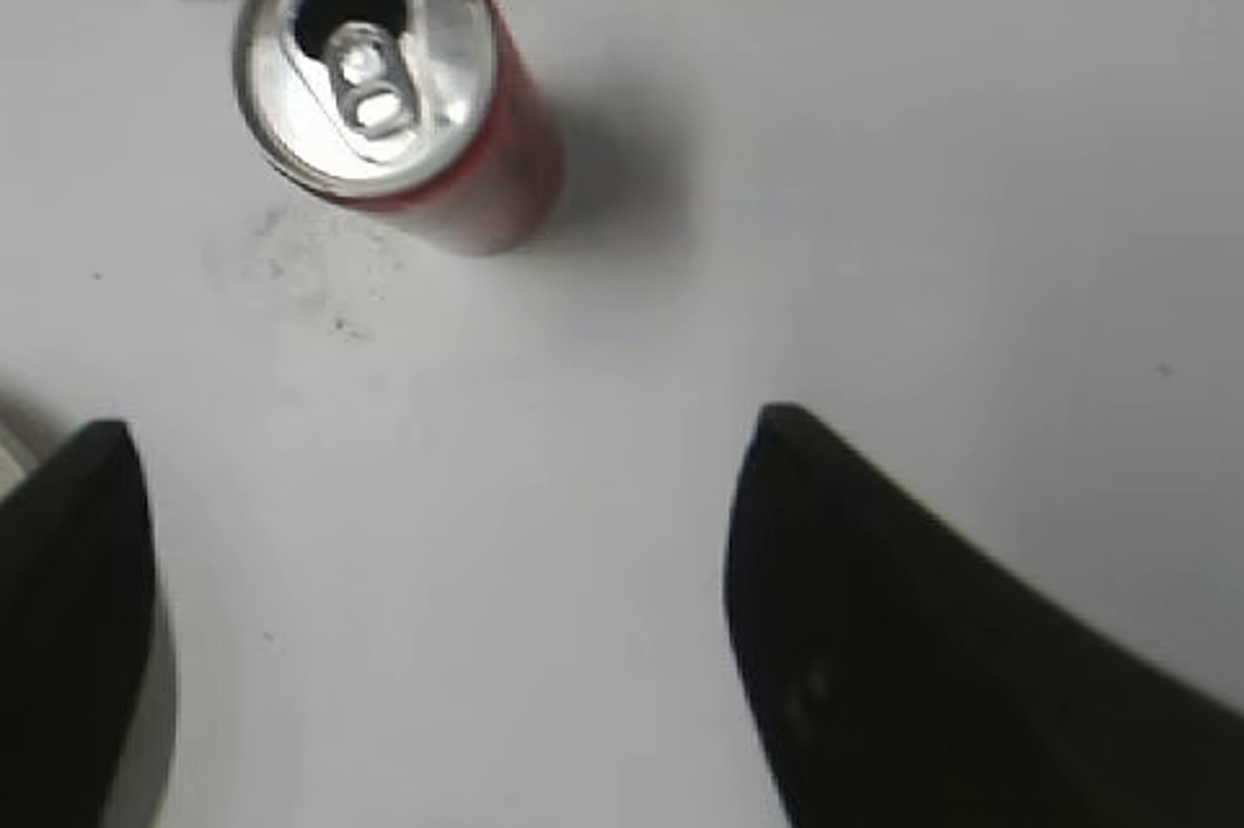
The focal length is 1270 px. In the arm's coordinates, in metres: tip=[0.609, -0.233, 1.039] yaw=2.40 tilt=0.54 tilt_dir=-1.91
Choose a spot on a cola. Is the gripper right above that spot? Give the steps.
Cola: at (394, 91)
Going straight down, the gripper lands at: (624, 400)
Offset right in the image ≈ -0.033 m
Offset up in the image ≈ 0.064 m
Image right, in the arm's axes = (cos(yaw), sin(yaw)) = (cos(2.40), sin(2.40)) = (-0.737, 0.675)
Image up, in the arm's axes = (-sin(yaw), cos(yaw)) = (-0.675, -0.737)
Move = offset right × image right + offset up × image up = -0.033 × (-0.737, 0.675) + 0.064 × (-0.675, -0.737) = (-0.019, -0.069) m
Goal = tip + move = (0.609, -0.233) + (-0.019, -0.069) = (0.590, -0.302) m
Distance to move = √((-0.019)² + (-0.069)²) = 0.072 m
Lined up (within 0.02 m)? 0.072 ≥ 0.02, so no
